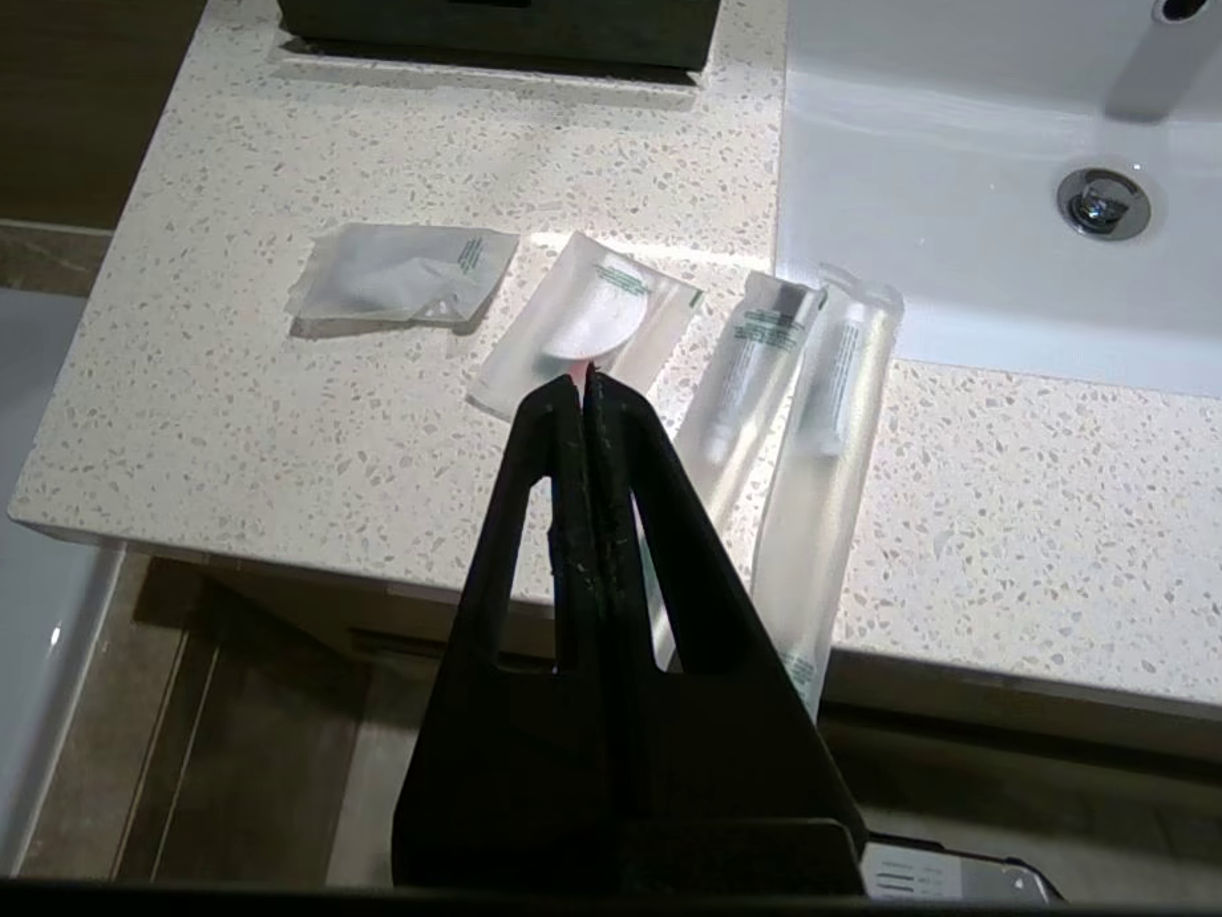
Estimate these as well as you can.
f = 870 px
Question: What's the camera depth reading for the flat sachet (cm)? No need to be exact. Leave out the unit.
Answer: 38

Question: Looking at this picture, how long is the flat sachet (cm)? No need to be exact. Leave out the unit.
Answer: 9

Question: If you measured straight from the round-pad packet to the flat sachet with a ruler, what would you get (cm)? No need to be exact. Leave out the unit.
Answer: 9

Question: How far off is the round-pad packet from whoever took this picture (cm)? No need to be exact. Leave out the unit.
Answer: 37

